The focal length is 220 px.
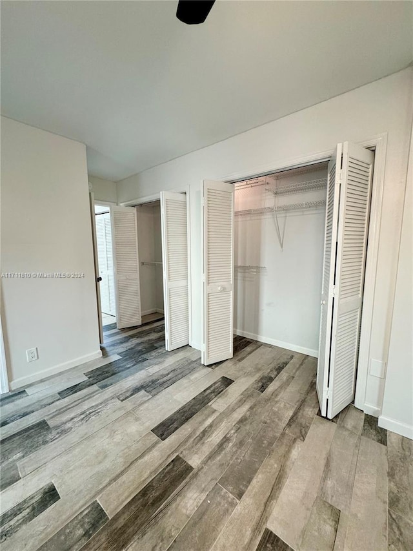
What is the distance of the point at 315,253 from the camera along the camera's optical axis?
273 cm

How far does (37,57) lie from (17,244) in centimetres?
159

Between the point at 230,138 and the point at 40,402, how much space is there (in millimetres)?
3363

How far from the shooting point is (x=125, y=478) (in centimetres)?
137

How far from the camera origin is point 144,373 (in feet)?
8.29

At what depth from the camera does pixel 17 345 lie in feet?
7.45

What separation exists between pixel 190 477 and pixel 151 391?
96 centimetres

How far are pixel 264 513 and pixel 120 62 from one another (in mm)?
2872

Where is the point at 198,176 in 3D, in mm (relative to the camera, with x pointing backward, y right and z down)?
(-2822, -105, -1279)

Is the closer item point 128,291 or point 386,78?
point 386,78

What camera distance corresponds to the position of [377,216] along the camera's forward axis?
1.69 meters

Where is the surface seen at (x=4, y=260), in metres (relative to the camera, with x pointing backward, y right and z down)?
(-2.15, -1.99, -0.15)

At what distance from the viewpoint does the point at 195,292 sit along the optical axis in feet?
10.1

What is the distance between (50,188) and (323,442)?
3.47 meters

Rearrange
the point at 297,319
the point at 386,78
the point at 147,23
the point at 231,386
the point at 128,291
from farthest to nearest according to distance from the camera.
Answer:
the point at 128,291 → the point at 297,319 → the point at 231,386 → the point at 386,78 → the point at 147,23

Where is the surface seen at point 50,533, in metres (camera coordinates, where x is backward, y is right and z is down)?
(-1.11, -0.79, 1.31)

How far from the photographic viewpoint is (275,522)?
3.74ft

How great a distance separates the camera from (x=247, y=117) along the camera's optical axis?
2.11m

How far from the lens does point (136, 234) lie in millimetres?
4078

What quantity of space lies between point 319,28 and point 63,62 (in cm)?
162

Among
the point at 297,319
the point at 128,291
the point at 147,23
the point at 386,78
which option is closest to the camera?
the point at 147,23

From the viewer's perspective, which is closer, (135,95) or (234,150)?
(135,95)

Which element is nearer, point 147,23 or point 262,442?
point 147,23
